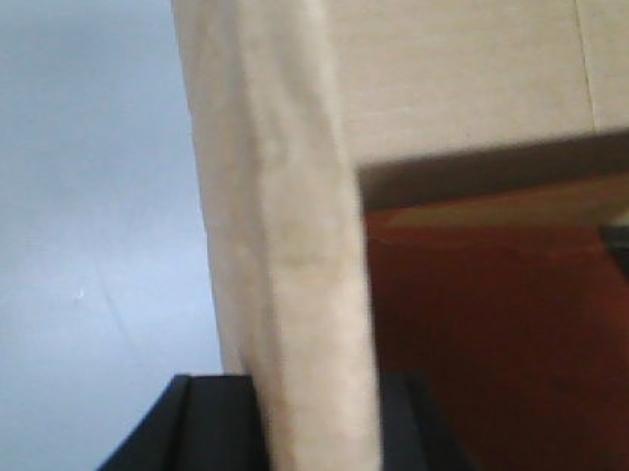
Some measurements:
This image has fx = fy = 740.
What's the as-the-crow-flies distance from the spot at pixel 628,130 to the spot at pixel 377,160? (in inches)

4.5 in.

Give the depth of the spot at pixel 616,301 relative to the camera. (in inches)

6.7 in.

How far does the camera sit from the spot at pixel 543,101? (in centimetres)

29.7 cm.

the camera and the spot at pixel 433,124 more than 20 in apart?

No.

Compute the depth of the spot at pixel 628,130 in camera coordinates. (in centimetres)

31.4 cm.

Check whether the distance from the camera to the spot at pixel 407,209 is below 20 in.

Yes.

